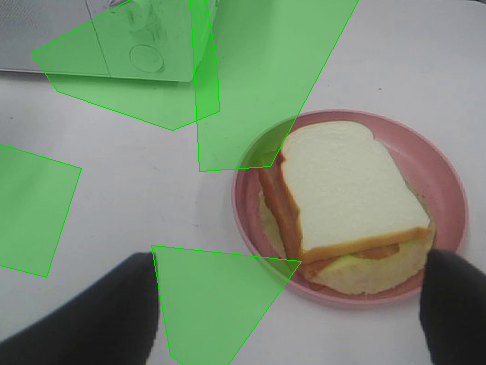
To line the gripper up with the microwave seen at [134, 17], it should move 141 millimeters to the left and 47 millimeters up.
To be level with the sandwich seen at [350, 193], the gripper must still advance 245 millimeters.
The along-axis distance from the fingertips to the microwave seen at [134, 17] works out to 363 millimeters.
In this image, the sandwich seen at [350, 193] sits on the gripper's right.
